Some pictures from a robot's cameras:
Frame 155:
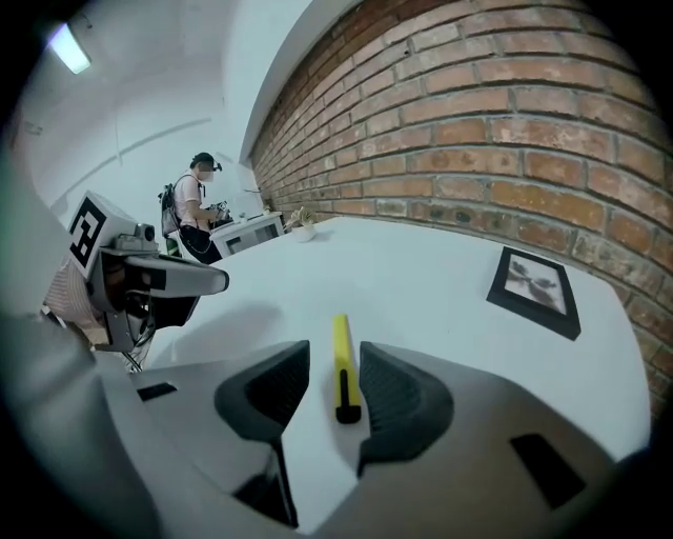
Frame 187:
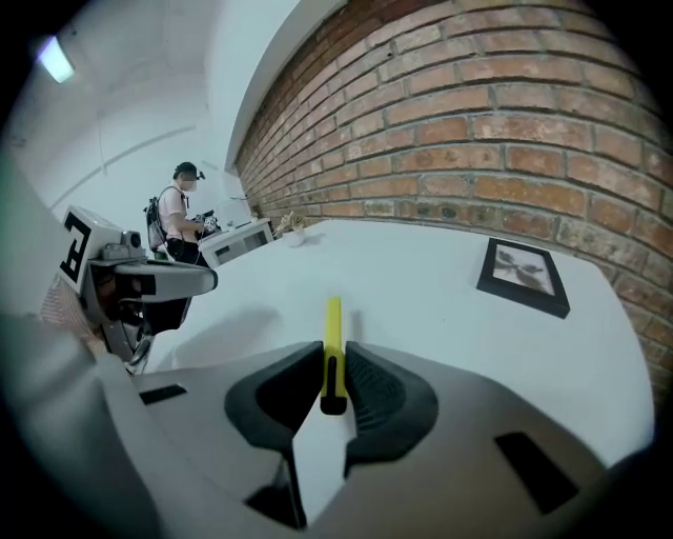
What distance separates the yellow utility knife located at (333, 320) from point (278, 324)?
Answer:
0.091 m
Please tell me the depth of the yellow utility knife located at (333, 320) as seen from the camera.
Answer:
0.125 m
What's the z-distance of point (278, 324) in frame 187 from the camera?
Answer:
0.178 m
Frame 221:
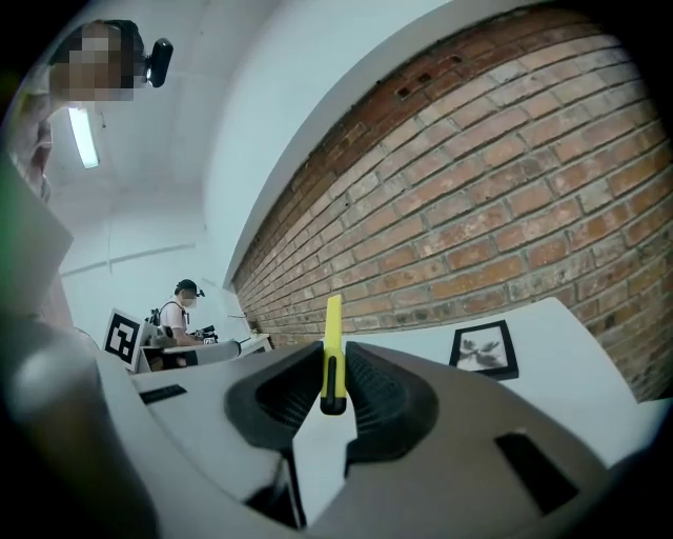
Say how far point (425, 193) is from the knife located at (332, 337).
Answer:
0.389 m
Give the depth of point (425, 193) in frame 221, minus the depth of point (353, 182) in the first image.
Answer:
-0.156 m
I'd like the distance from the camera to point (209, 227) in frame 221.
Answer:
1.673 m
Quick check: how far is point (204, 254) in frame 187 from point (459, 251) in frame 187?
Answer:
1.431 m
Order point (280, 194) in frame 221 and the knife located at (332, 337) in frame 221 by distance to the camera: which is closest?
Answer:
the knife located at (332, 337) in frame 221
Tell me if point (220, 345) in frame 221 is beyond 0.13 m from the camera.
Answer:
yes
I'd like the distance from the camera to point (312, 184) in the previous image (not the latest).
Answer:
0.617 m
